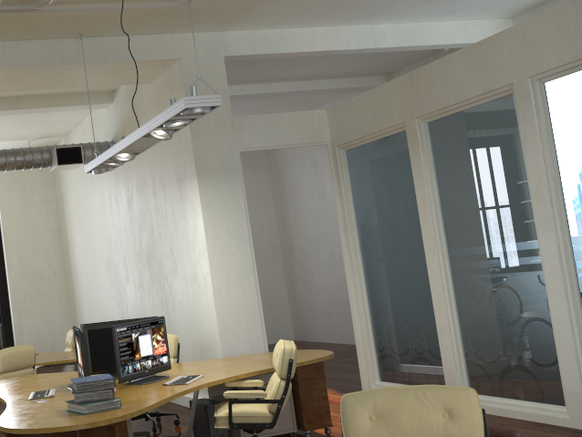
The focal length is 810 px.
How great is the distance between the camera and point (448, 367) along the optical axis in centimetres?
881

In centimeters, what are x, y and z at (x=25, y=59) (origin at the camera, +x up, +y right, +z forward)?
(175, -284, 849)

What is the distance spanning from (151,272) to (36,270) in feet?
16.4

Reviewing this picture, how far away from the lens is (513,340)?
814 cm

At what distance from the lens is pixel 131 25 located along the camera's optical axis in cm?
876

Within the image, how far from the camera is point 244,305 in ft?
30.9

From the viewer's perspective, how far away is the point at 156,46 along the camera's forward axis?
9258 millimetres

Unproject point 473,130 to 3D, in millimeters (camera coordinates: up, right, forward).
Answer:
(816, 1636, 8293)

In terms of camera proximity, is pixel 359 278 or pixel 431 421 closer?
pixel 431 421

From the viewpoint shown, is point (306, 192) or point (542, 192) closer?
point (542, 192)

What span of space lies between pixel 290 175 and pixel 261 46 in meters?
7.16

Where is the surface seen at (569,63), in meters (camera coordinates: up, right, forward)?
(1.23, 2.12, 7.24)

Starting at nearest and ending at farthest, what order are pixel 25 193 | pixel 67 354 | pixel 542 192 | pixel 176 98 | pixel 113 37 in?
pixel 542 192 → pixel 113 37 → pixel 176 98 → pixel 67 354 → pixel 25 193

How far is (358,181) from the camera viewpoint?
32.6ft

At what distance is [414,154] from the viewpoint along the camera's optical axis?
29.3 feet

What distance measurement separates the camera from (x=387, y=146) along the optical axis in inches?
371

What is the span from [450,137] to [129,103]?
179 inches

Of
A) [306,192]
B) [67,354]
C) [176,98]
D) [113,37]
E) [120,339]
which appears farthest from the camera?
[306,192]

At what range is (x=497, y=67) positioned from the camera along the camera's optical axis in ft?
25.8

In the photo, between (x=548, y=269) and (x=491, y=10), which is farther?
(x=491, y=10)

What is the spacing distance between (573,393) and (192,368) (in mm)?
3219

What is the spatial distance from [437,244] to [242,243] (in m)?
2.08

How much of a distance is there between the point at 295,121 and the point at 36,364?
14.7ft
